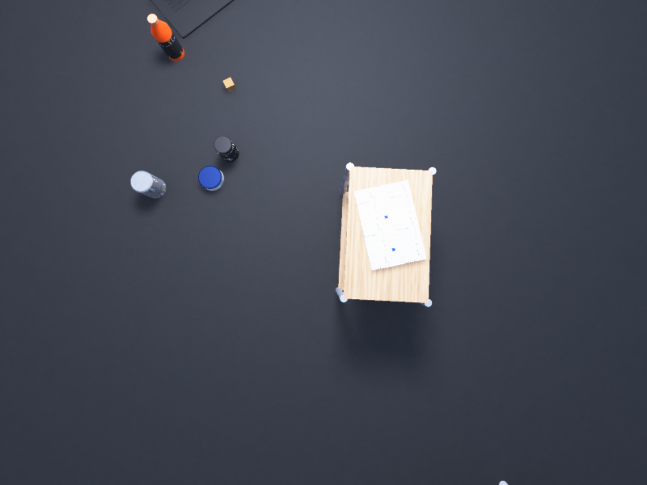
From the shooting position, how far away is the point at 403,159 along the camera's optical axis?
1284mm

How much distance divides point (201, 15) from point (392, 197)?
103.9 centimetres

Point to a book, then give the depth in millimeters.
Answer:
(390, 225), 925 millimeters

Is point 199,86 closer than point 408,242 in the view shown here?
No

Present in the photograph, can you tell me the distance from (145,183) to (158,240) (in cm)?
21.2

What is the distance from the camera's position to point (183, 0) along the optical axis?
131.1 centimetres

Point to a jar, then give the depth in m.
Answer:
(226, 149), 1.181 m

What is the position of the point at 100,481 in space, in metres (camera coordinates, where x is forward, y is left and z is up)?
(1.206, 0.768, -0.823)

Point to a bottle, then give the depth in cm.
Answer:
(166, 38), 118.5 cm

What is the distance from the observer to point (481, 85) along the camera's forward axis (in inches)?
51.35

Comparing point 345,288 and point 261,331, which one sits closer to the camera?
point 345,288

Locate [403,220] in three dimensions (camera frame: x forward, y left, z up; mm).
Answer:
(926, -211, 59)

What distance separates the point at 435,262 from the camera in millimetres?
1260

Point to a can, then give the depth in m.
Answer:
(210, 178), 1.242 m

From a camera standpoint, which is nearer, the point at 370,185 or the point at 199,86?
the point at 370,185

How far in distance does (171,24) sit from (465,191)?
1.251 m

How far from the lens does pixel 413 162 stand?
1.284 metres

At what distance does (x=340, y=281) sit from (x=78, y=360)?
0.961 m

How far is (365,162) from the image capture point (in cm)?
128.3

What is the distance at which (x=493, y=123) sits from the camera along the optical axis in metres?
1.295

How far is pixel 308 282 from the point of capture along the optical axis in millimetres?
1253
